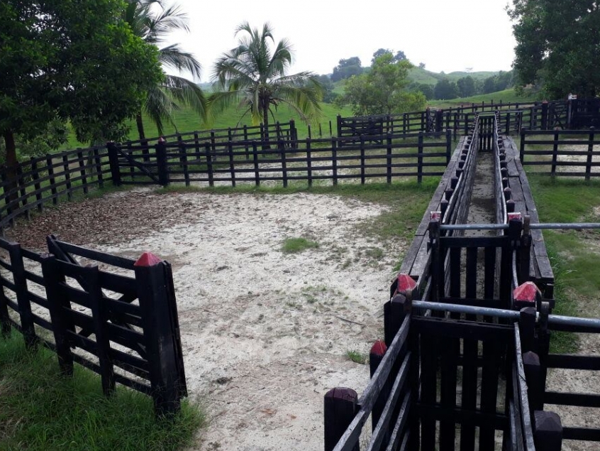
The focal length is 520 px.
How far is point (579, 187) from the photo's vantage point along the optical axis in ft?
41.3

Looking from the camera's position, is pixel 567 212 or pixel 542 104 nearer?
pixel 567 212

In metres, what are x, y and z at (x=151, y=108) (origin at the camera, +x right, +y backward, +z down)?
(-5.47, -19.58, -4.31)

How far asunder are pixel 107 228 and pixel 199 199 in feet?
10.1

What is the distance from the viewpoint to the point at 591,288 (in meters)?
6.36

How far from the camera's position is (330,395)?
2.01 m

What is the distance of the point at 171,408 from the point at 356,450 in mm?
2299

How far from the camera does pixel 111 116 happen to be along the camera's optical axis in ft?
41.5

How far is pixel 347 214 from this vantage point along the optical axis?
1086 cm

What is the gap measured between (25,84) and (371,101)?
27.3 metres

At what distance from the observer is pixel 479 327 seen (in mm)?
2705

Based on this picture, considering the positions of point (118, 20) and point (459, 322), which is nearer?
point (459, 322)

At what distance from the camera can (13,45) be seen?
1008cm

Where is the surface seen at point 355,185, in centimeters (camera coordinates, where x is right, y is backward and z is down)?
(148, -1387, -107)

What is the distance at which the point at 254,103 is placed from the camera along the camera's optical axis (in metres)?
24.0

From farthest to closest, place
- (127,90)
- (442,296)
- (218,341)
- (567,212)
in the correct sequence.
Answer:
(127,90), (567,212), (218,341), (442,296)

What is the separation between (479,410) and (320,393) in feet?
5.84

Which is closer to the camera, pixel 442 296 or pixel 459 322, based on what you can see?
pixel 459 322

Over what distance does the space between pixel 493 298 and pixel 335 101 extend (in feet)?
116

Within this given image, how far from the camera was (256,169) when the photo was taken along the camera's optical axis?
14.0 meters

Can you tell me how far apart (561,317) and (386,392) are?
106 centimetres

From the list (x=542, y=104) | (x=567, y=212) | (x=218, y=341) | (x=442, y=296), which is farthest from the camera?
(x=542, y=104)

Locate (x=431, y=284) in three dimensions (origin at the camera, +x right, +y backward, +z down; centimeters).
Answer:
(98, -388, 44)
